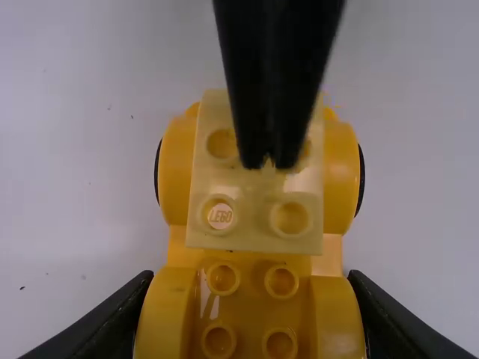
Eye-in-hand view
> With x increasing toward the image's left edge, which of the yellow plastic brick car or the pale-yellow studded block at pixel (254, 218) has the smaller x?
the pale-yellow studded block
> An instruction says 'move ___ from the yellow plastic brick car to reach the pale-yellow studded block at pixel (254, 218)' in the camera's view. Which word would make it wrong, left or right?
left
